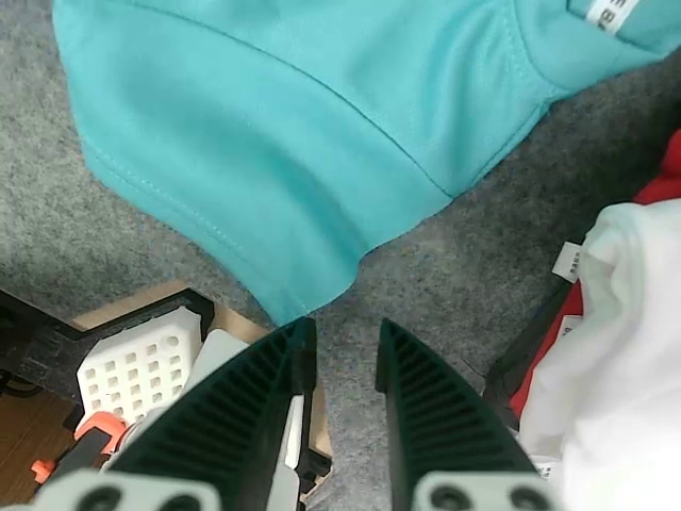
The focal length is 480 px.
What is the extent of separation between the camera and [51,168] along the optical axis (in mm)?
188

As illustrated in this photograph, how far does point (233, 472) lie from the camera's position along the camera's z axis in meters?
0.082

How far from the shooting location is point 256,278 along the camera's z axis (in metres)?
0.192

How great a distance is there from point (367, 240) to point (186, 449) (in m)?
0.117

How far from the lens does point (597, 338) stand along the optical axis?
0.132 meters

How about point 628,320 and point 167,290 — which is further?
point 167,290

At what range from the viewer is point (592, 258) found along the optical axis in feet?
0.442

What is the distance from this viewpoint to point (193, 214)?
0.563 ft

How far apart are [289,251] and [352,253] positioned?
24 millimetres

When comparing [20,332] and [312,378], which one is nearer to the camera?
[312,378]

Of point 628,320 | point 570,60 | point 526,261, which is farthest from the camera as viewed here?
point 526,261

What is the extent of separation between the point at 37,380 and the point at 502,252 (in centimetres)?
22.5

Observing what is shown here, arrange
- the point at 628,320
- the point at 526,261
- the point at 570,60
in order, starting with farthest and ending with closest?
the point at 526,261 > the point at 570,60 > the point at 628,320

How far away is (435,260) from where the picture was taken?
0.651ft

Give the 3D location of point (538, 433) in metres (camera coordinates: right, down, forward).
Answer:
(0.072, 0.065, 0.173)

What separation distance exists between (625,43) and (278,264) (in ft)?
0.444

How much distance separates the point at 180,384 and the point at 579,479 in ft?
0.531

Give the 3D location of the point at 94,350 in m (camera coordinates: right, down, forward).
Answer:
(-0.108, 0.045, 0.217)

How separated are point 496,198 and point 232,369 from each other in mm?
124

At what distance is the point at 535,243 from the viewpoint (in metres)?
0.193

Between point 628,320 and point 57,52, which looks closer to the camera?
point 628,320

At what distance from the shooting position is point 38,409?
0.242m

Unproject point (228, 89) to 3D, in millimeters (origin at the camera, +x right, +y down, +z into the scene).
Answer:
(-35, -53, 159)
